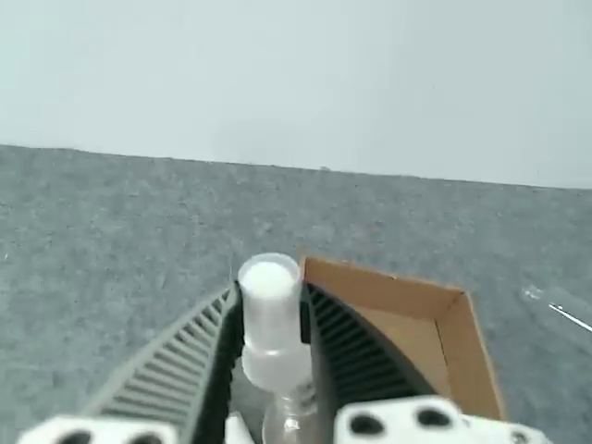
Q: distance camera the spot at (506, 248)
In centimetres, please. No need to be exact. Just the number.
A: 52
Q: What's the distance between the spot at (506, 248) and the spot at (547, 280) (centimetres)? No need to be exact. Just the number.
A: 6
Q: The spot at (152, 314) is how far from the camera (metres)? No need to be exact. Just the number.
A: 0.36
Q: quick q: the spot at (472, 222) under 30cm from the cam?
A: No.
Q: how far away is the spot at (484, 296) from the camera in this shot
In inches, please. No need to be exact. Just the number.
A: 18
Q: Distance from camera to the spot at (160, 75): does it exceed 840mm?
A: No.
